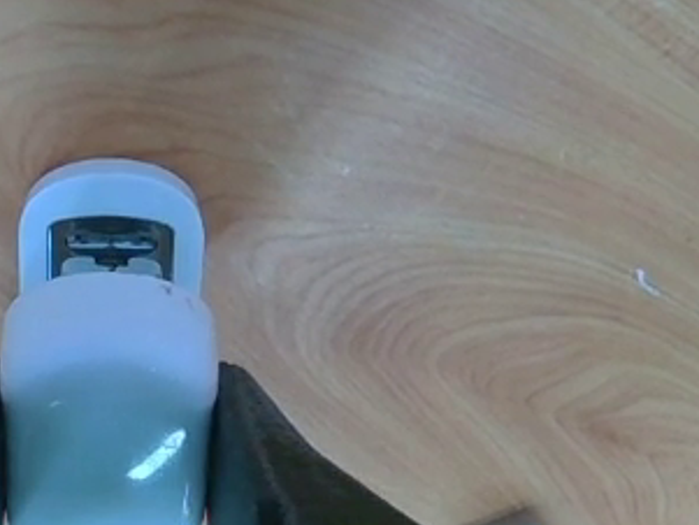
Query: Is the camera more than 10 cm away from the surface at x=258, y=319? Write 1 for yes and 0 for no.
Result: 1
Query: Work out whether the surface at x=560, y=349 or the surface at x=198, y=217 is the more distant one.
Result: surface at x=560, y=349
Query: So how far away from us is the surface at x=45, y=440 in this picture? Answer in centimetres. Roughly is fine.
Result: 12
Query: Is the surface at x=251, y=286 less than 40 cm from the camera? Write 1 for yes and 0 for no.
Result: 1
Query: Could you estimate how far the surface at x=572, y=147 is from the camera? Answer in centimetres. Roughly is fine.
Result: 17
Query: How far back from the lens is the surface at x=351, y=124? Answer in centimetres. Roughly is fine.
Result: 16
